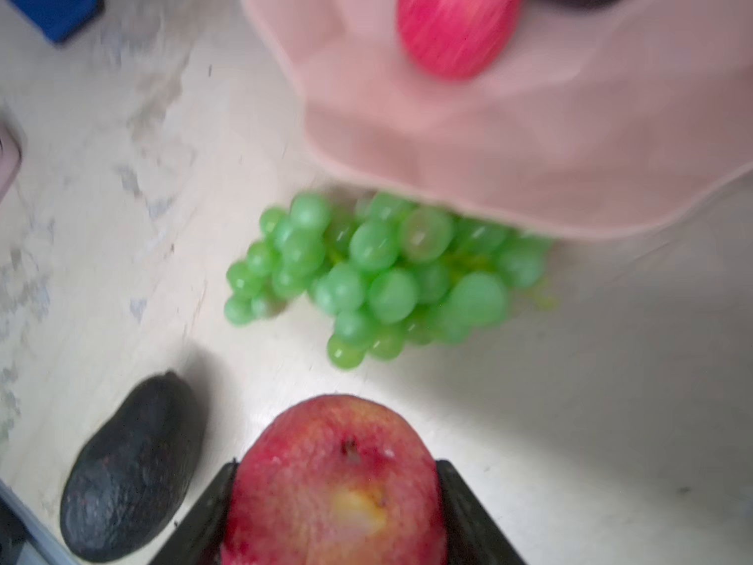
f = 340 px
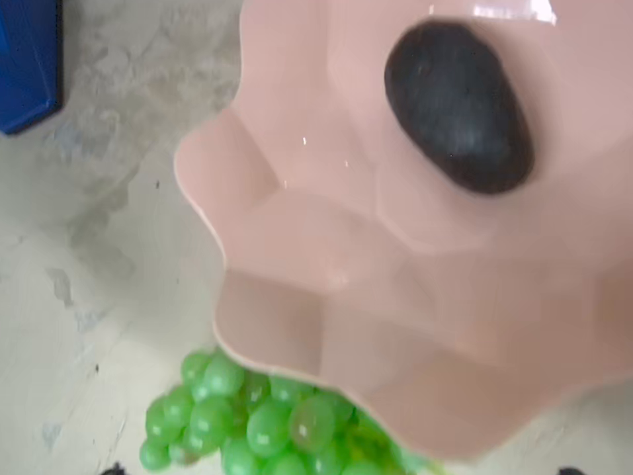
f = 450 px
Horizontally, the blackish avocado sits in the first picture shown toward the left.
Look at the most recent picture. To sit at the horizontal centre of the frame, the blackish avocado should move left.
